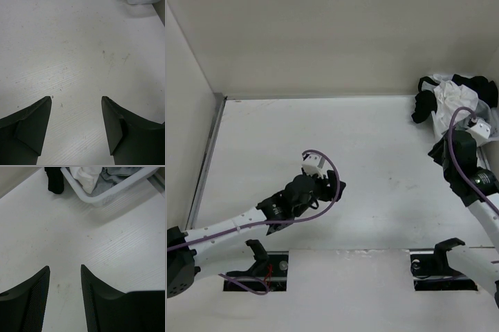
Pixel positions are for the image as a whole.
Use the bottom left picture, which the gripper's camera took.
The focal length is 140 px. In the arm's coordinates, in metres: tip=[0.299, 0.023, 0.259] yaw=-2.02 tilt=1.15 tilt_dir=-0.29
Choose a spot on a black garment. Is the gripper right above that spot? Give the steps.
Black garment: at (54, 180)
Where the gripper would land: (97, 278)
Offset right in the picture ≈ -0.096 m
Offset up in the picture ≈ 0.284 m
Picture right, in the arm's axes = (cos(yaw), sin(yaw)) = (cos(-2.02), sin(-2.02)) = (-0.434, -0.901)
Picture up, in the arm's axes = (-sin(yaw), cos(yaw)) = (0.901, -0.434)
Move = offset right × picture right + offset up × picture up = -0.096 × (-0.434, -0.901) + 0.284 × (0.901, -0.434) = (0.298, -0.037) m
Goal = tip + move = (0.299, 0.023) + (0.298, -0.037) = (0.597, -0.014) m
Distance to move = √(0.298² + (-0.037)²) = 0.300 m
Lined up (within 0.02 m)? 0.300 ≥ 0.02, so no
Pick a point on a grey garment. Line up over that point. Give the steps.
Grey garment: at (115, 173)
Where the gripper would land: (97, 278)
Offset right in the picture ≈ 0.076 m
Offset up in the picture ≈ 0.275 m
Picture right, in the arm's axes = (cos(yaw), sin(yaw)) = (cos(-2.02), sin(-2.02)) = (-0.434, -0.901)
Picture up, in the arm's axes = (-sin(yaw), cos(yaw)) = (0.901, -0.434)
Move = offset right × picture right + offset up × picture up = 0.076 × (-0.434, -0.901) + 0.275 × (0.901, -0.434) = (0.215, -0.188) m
Goal = tip + move = (0.299, 0.023) + (0.215, -0.188) = (0.514, -0.165) m
Distance to move = √(0.215² + (-0.188)²) = 0.286 m
Already lined up (within 0.02 m)? 0.286 ≥ 0.02, so no
